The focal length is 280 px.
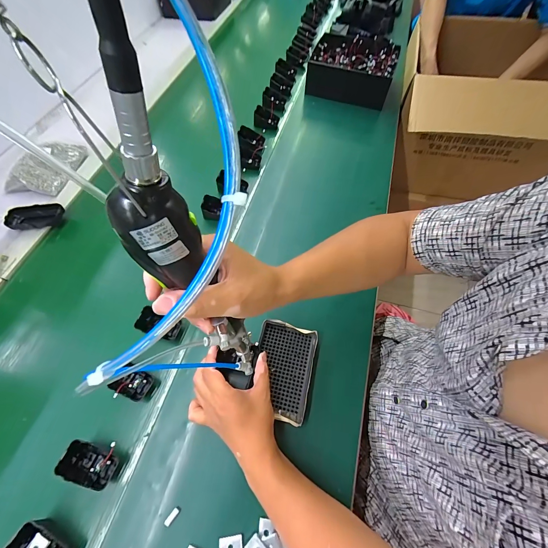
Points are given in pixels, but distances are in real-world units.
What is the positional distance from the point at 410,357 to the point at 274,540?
30.0cm

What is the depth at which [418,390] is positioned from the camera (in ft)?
1.153

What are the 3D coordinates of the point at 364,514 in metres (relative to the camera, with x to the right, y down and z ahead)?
(0.142, 0.377, 0.435)

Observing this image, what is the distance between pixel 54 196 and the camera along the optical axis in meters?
0.638

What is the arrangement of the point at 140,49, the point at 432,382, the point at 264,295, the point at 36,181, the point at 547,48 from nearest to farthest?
1. the point at 264,295
2. the point at 432,382
3. the point at 36,181
4. the point at 547,48
5. the point at 140,49

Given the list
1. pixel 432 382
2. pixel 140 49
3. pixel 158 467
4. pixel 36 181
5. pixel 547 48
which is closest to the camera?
pixel 432 382

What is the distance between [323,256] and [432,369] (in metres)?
0.215

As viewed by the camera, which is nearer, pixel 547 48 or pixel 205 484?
pixel 205 484

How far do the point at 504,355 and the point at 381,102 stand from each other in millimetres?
869

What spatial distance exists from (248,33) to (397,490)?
5.442 ft

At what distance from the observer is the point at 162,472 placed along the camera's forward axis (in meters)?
0.390

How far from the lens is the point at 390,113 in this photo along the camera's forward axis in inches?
31.62

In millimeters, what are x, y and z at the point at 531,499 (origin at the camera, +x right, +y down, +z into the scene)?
(178, 156, 192)

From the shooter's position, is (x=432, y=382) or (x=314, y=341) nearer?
(x=432, y=382)

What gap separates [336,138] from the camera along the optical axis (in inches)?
30.32

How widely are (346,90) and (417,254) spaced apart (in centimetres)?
68.6

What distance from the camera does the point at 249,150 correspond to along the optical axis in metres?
0.688

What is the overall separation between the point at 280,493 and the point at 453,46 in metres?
1.310

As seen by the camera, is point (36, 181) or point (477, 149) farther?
point (477, 149)

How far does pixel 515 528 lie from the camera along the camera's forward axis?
0.646ft

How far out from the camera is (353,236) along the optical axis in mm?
362

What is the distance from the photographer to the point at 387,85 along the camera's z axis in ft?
2.532

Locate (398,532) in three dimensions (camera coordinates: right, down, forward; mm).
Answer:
(192, 396, 425)
